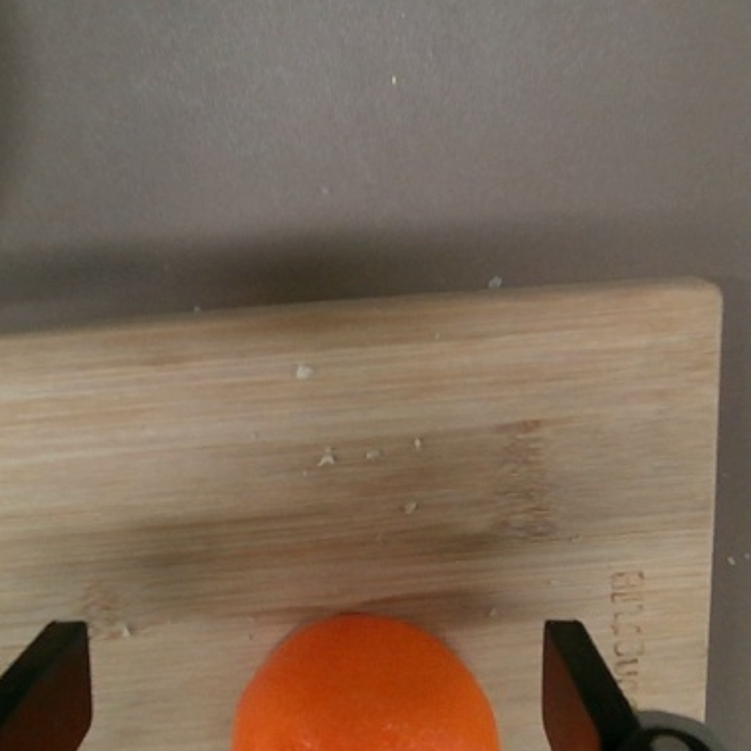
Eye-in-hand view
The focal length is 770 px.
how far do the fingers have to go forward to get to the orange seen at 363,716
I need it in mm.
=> 16
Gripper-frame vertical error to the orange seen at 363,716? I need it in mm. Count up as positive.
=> -27
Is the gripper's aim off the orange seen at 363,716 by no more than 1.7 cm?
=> No.
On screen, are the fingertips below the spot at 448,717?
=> No.
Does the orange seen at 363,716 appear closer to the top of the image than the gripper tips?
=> No.
